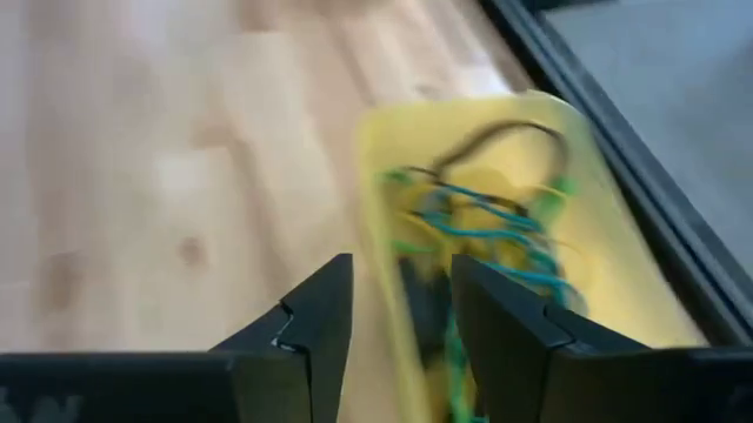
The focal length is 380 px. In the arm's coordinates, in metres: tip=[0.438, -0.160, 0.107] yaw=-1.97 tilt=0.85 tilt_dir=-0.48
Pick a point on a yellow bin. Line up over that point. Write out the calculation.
Yellow bin: pixel (412, 131)
Where the gripper would land: (374, 340)
Error right in the image ~ 0.017 m
Error up in the image ~ 0.104 m
Image right, in the arm's axes = (cos(yaw), sin(yaw)) = (cos(-1.97), sin(-1.97)) = (-0.389, -0.921)
Image up, in the arm's axes = (-sin(yaw), cos(yaw)) = (0.921, -0.389)
Move = error right * image right + error up * image up = 0.017 * (-0.389, -0.921) + 0.104 * (0.921, -0.389) = (0.089, -0.056) m
Target = tip + move = (0.438, -0.160) + (0.089, -0.056) = (0.527, -0.216) m
Length of the move = sqrt(0.089**2 + (-0.056)**2) = 0.105 m
Lined up to begin with (within 0.02 m)? 0.105 >= 0.02, so no
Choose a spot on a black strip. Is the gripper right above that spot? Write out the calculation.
Black strip: pixel (707, 276)
Where the gripper would land: (374, 340)
Error right in the image ~ 0.210 m
Error up in the image ~ 0.039 m
Image right, in the arm's axes = (cos(yaw), sin(yaw)) = (cos(-1.97), sin(-1.97)) = (-0.389, -0.921)
Image up, in the arm's axes = (-sin(yaw), cos(yaw)) = (0.921, -0.389)
Move = error right * image right + error up * image up = 0.210 * (-0.389, -0.921) + 0.039 * (0.921, -0.389) = (-0.046, -0.209) m
Target = tip + move = (0.438, -0.160) + (-0.046, -0.209) = (0.392, -0.369) m
Length of the move = sqrt((-0.046)**2 + (-0.209)**2) = 0.214 m
Lined up (within 0.02 m)? 0.214 >= 0.02, so no
